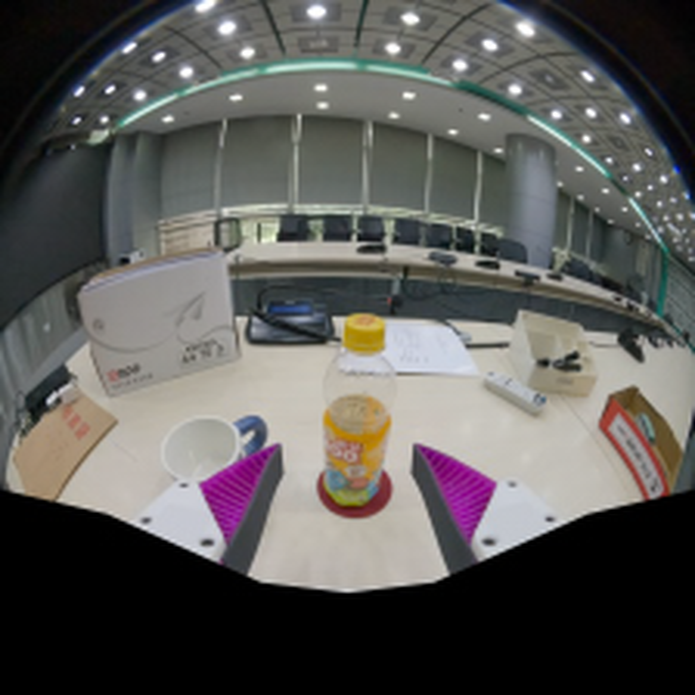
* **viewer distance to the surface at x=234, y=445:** 0.28m
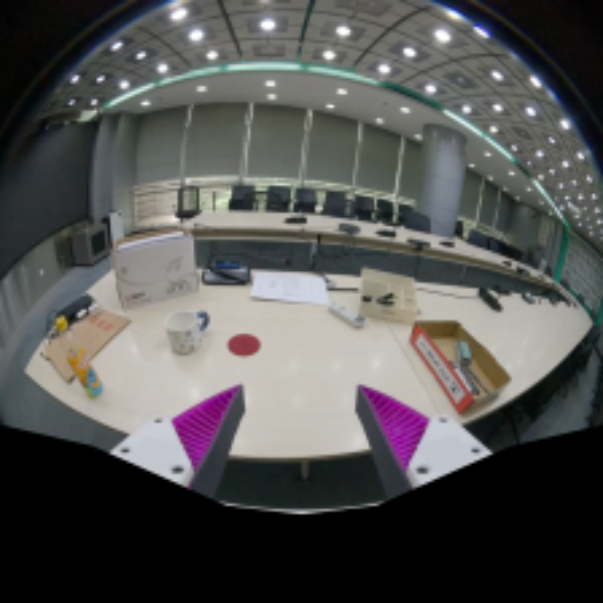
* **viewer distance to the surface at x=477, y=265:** 2.21m
